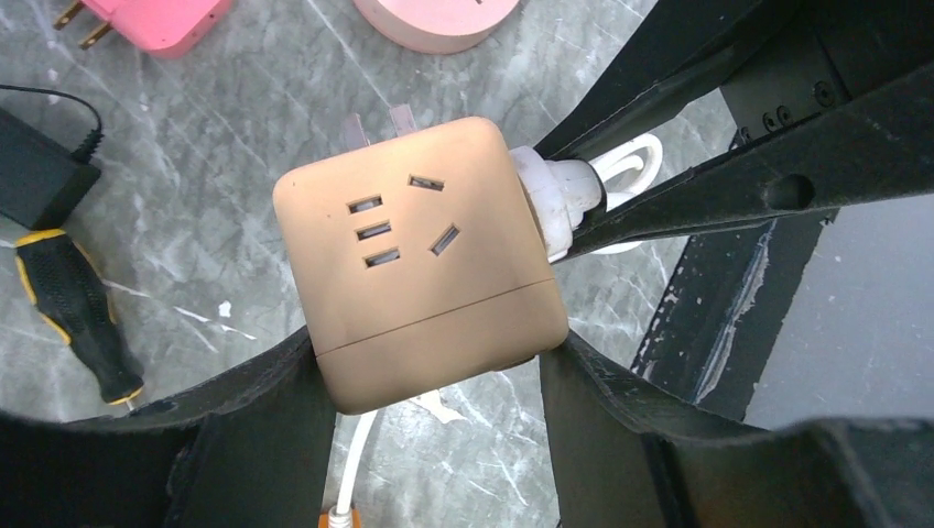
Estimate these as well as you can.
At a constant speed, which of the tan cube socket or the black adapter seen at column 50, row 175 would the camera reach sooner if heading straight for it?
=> the tan cube socket
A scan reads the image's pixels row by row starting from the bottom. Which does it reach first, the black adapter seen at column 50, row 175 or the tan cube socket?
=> the tan cube socket
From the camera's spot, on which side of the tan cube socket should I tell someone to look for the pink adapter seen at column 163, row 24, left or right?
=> left
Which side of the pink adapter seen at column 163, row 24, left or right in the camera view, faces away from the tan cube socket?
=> left
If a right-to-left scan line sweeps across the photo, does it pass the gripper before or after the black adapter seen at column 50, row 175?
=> before
